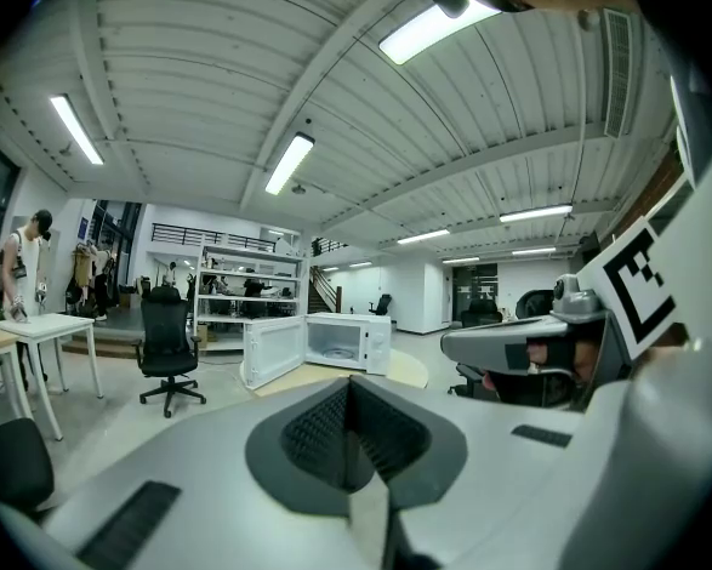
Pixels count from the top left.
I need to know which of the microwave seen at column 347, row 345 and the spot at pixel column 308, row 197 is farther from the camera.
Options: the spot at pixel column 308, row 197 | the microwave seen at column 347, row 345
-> the spot at pixel column 308, row 197
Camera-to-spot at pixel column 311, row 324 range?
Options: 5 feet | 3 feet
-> 3 feet
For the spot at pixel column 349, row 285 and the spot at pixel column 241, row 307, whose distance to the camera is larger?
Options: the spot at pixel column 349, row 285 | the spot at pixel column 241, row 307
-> the spot at pixel column 349, row 285
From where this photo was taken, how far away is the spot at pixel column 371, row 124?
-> 5 feet
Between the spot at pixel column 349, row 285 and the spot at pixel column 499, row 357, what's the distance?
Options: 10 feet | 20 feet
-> 20 feet
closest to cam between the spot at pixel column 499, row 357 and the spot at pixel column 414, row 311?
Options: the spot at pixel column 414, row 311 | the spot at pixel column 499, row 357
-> the spot at pixel column 499, row 357
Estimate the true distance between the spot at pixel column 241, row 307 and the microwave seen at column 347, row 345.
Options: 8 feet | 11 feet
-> 11 feet
